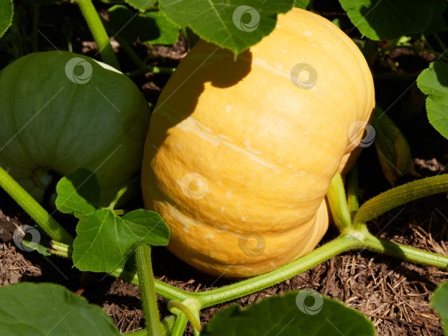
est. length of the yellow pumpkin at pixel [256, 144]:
29.8 cm.
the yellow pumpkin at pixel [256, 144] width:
20.3 cm.
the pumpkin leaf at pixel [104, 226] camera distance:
80.1 cm.
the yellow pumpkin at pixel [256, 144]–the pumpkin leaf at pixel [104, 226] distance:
17.9 cm.
